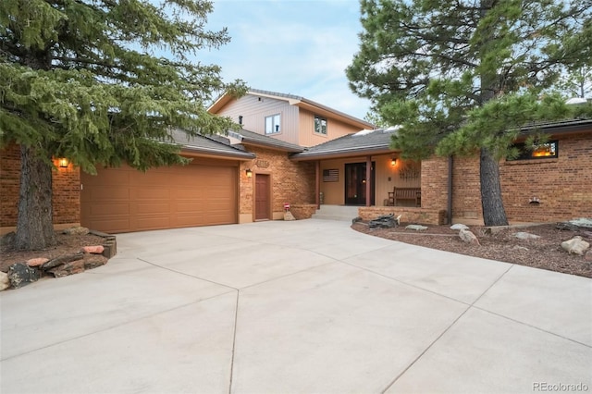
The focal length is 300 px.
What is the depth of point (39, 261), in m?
4.383
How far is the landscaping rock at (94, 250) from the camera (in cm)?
522.9
